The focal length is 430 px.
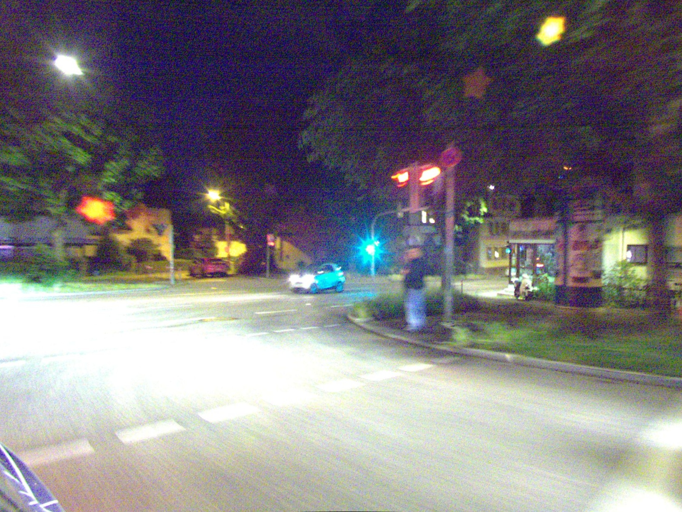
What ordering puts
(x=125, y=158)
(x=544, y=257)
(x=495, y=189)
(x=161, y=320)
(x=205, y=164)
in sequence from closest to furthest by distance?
(x=161, y=320) → (x=495, y=189) → (x=125, y=158) → (x=544, y=257) → (x=205, y=164)

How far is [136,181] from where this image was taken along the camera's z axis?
74.6ft

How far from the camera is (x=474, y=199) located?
59.5ft

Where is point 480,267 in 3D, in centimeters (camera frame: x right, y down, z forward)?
(1652, 131, 5005)

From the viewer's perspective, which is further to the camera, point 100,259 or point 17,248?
point 100,259

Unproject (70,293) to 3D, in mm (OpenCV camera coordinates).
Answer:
(-11005, 1484, 17582)

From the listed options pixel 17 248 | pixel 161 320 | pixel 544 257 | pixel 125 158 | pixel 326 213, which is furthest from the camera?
pixel 326 213

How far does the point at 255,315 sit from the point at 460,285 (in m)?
10.5

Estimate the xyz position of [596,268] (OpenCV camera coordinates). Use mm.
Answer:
(7516, 363, 12364)

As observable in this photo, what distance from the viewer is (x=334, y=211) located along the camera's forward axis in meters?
40.3

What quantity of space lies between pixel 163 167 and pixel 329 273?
400 inches

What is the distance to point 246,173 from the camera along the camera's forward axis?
39310 millimetres

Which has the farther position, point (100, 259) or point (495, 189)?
point (100, 259)

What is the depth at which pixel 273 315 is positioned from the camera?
38.2ft

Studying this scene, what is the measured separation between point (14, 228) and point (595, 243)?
110 feet

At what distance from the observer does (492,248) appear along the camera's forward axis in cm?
5219

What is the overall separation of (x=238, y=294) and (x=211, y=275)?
575 inches

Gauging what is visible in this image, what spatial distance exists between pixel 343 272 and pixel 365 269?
16747 mm

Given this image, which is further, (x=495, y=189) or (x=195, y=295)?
(x=495, y=189)

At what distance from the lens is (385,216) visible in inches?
1523

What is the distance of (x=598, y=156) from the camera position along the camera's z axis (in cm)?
3009

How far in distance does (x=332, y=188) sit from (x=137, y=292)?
62.2ft

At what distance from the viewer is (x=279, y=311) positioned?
506 inches
